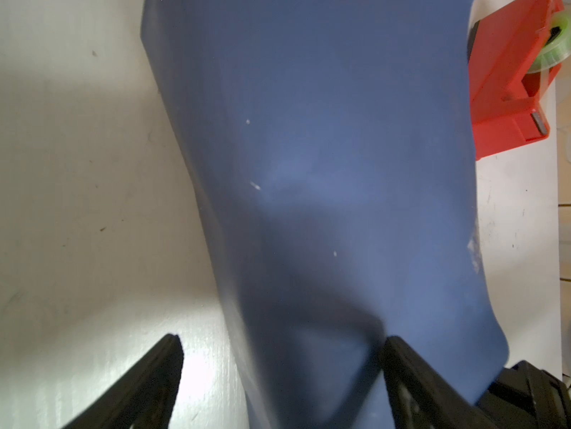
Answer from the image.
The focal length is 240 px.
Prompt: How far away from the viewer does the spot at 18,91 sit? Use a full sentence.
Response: The spot at 18,91 is at a depth of 0.097 m.

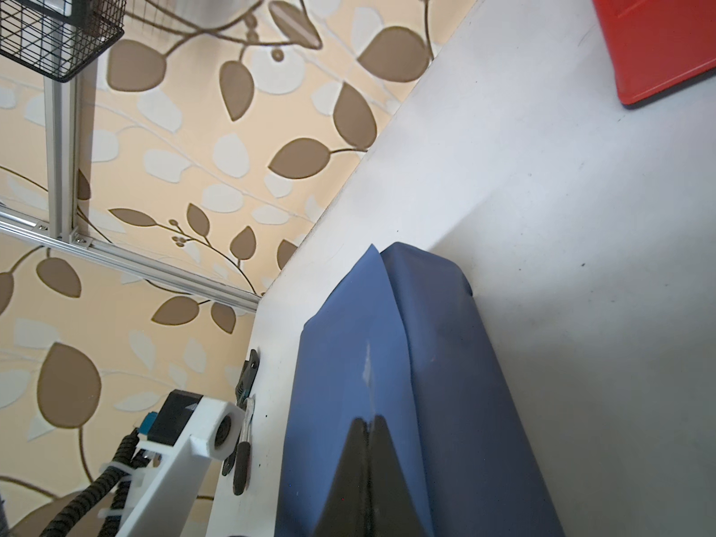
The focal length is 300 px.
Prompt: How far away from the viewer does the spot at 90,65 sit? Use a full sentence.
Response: The spot at 90,65 is at a depth of 0.441 m.

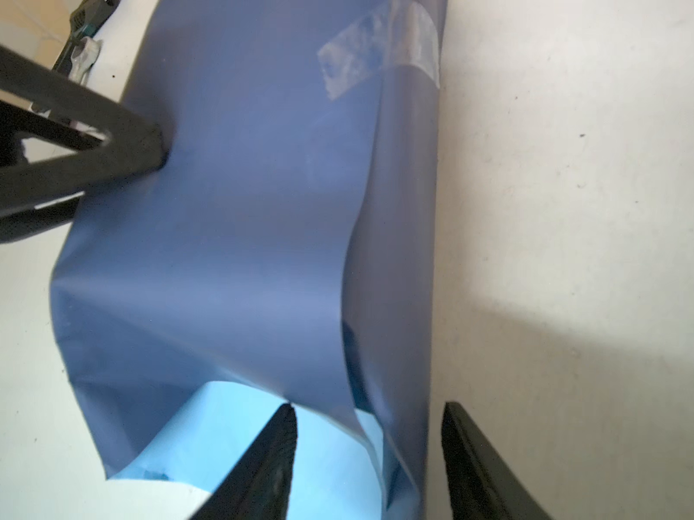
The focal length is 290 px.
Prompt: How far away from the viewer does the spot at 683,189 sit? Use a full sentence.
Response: The spot at 683,189 is at a depth of 0.096 m.

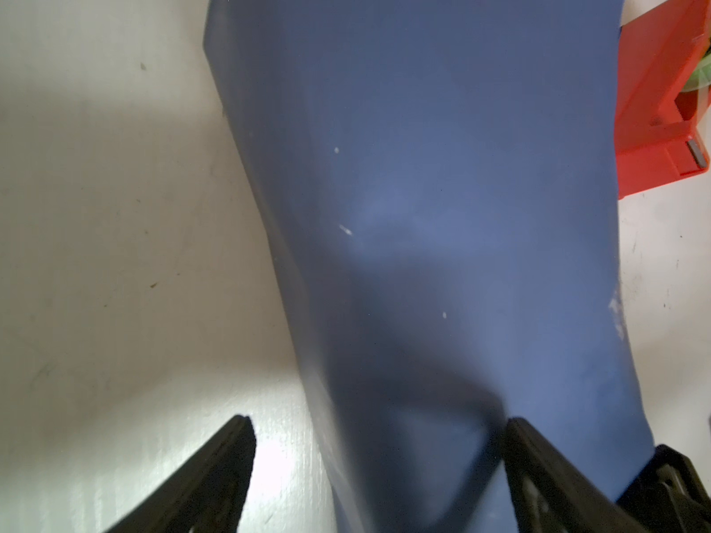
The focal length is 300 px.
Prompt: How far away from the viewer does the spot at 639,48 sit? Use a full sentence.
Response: The spot at 639,48 is at a depth of 0.236 m.

